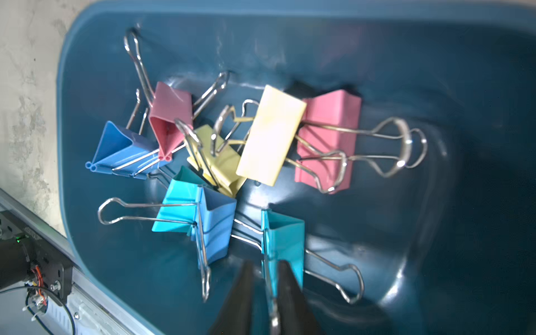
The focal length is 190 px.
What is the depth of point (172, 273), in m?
0.14
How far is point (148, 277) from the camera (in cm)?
13.8
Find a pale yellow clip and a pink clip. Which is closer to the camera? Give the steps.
Pale yellow clip: pixel (280, 110), depth ≈ 10.6 cm
Pink clip: pixel (172, 102), depth ≈ 13.4 cm
Comparison: 10.6 < 13.4
Closer: pale yellow clip
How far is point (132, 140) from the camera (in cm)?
13.1
